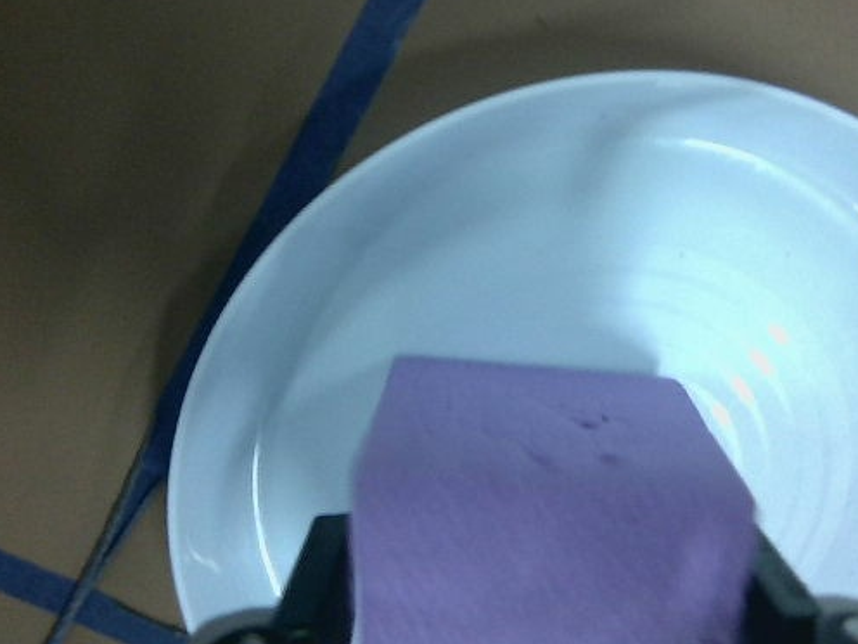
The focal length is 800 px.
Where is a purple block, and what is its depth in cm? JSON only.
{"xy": [554, 518], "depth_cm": 13.2}
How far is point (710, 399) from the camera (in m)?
0.191
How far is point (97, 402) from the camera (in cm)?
18.5
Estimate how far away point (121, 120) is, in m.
0.169
